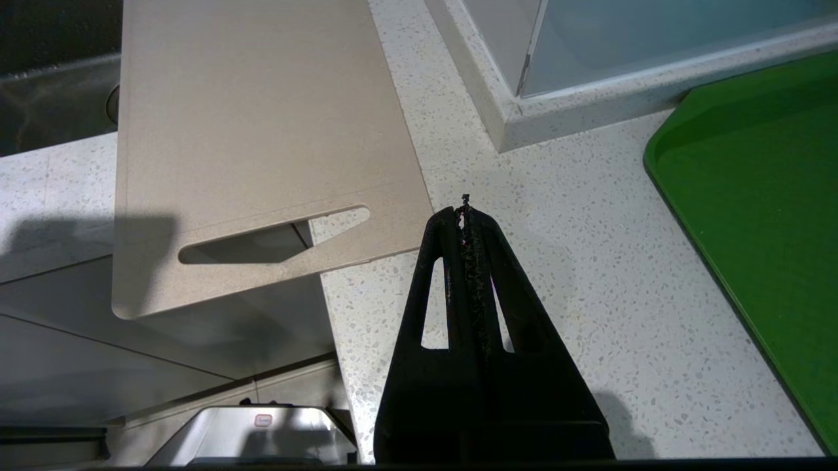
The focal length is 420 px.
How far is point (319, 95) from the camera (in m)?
0.38
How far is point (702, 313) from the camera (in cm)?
29.9
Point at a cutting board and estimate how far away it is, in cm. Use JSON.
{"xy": [261, 130], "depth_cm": 36.3}
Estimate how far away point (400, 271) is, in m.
0.31
